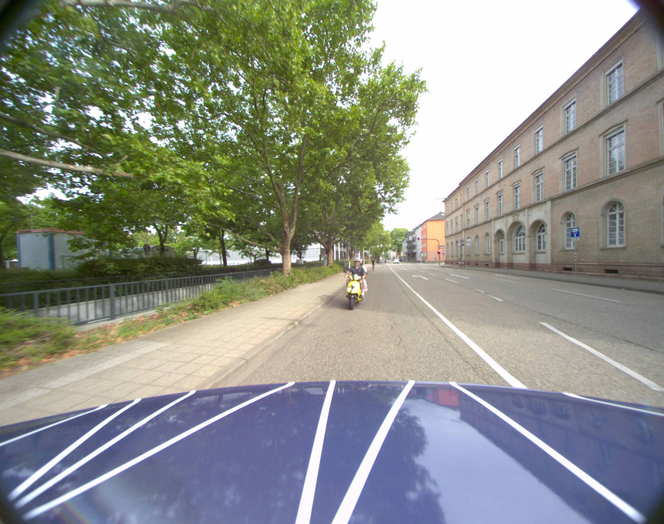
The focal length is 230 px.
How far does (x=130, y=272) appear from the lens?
11.3 m

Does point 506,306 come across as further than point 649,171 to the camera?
No

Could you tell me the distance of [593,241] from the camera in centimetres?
1493

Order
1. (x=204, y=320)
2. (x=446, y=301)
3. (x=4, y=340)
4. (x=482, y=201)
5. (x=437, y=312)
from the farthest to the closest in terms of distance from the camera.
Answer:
(x=482, y=201), (x=446, y=301), (x=437, y=312), (x=204, y=320), (x=4, y=340)

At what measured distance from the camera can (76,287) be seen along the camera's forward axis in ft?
30.1

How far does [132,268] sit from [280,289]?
7210 mm

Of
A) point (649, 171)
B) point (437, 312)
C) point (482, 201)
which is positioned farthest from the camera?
point (482, 201)

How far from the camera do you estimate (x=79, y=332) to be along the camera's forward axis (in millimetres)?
5277

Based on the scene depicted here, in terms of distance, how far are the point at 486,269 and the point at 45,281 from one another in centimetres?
3240

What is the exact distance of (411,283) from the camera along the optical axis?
15576mm

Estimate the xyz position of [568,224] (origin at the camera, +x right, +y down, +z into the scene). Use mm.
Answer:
(17470, -2953, 17338)

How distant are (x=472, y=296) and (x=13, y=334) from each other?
12296mm

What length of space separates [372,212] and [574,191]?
1595cm

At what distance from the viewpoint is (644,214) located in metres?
12.0

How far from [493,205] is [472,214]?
260 inches

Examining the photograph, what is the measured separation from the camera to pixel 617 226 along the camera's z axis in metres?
13.6

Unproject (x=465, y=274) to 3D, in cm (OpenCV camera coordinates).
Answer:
(1142, 89, 2019)

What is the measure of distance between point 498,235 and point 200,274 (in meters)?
30.9

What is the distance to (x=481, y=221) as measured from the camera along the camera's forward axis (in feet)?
104

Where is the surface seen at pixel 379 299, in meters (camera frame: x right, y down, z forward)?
(1.99, 1.50, 10.11)

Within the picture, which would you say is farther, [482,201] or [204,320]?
[482,201]

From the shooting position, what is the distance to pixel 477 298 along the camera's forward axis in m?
9.22

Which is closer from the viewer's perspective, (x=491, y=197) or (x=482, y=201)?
(x=491, y=197)
